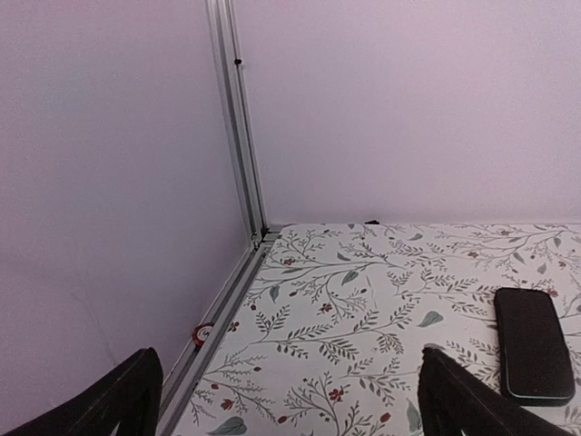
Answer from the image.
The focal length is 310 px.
lens-to-black phone distance	8.7 inches.
the black phone left/right of gripper	Right.
